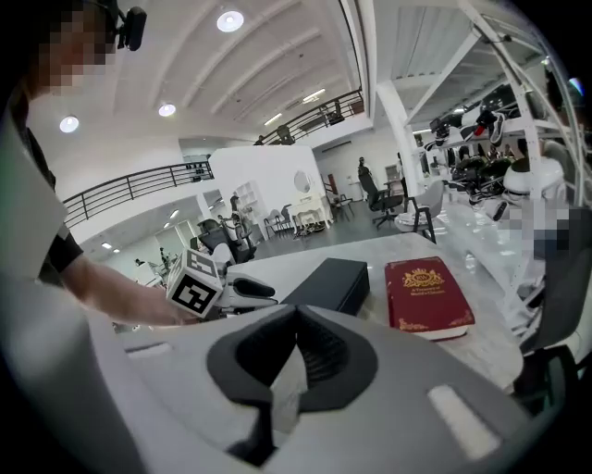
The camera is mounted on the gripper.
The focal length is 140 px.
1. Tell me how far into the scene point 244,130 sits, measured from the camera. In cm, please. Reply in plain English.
Point 244,130 is at a depth of 637.9 centimetres.
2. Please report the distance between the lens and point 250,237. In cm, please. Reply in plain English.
From the lens, point 250,237 is about 442.9 centimetres away.
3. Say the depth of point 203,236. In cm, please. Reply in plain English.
Seen from the camera, point 203,236 lies at a depth of 171.5 centimetres.
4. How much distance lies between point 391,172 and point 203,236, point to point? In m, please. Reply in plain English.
The distance separating point 391,172 and point 203,236 is roughly 5.916 metres.
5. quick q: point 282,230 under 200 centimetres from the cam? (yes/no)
no
